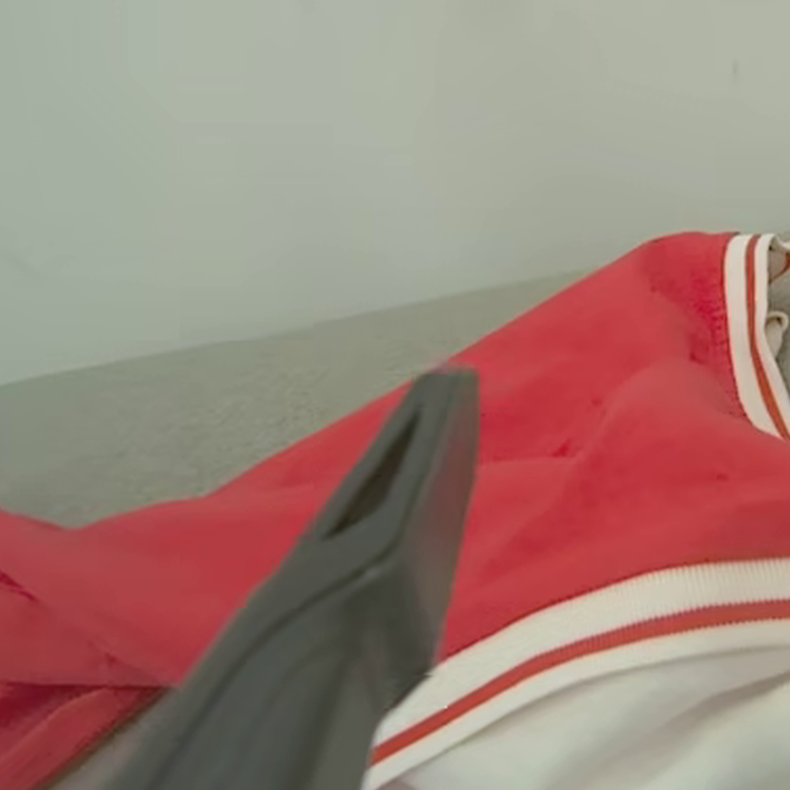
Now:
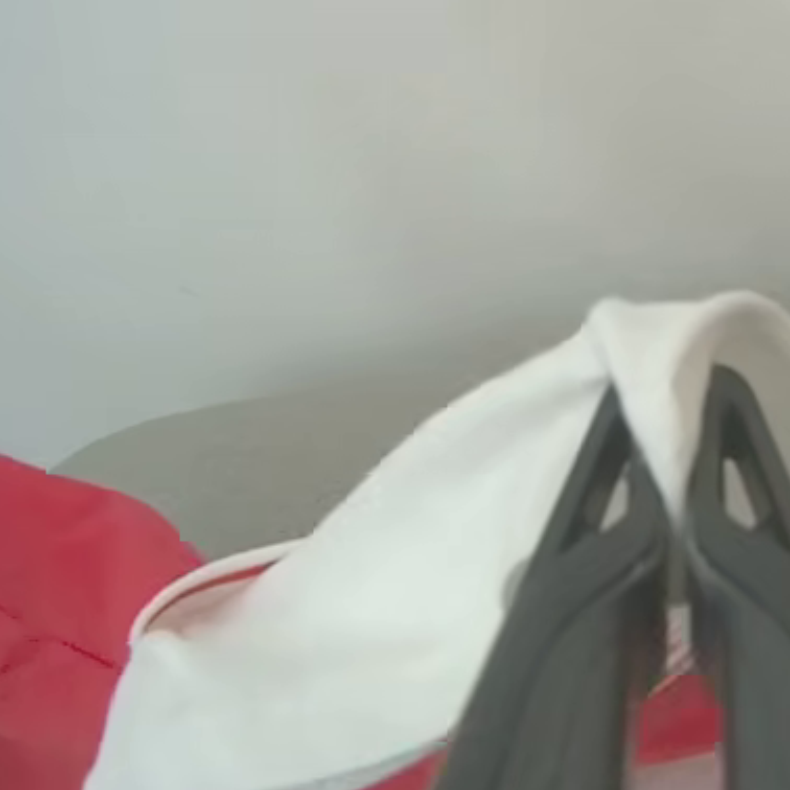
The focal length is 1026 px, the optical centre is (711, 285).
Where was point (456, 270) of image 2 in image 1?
[334, 265]
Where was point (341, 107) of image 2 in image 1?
[243, 79]
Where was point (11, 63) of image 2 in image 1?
out of view
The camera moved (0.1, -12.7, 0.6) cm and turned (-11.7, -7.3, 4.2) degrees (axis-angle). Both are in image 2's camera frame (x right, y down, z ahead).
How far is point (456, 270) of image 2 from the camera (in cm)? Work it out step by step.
In image 1: (334, 265)
Lens distortion: small
With the camera's turn undone = (334, 265) rotated by (11.7, 7.3, -4.2) degrees = (462, 79)
Disparity in y = 79 - 270 = -191 px
Pixels from centre = 79 - 285 = -206 px
Depth = (focal length * move down - pixels from centre * move ahead) / disparity = (1026 * (-12.7) - (-206) * 0.6) / (-191) = (-13030.2 - (-123.6)) / (-191) = -12906.6 / (-191) = 67.6 cm
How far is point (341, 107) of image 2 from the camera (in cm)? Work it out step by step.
In image 1: (243, 79)
Lens distortion: small
With the camera's turn undone = (243, 79) rotated by (11.7, 7.3, -4.2) degrees = (349, -103)
Disparity in y = -103 - 107 = -210 px
Pixels from centre = -103 - 285 = -388 px
Depth = (focal length * move down - pixels from centre * move ahead) / disparity = (1026 * (-12.7) - (-388) * 0.6) / (-210) = (-13030.2 - (-232.8)) / (-210) = -12797.4 / (-210) = 60.9 cm
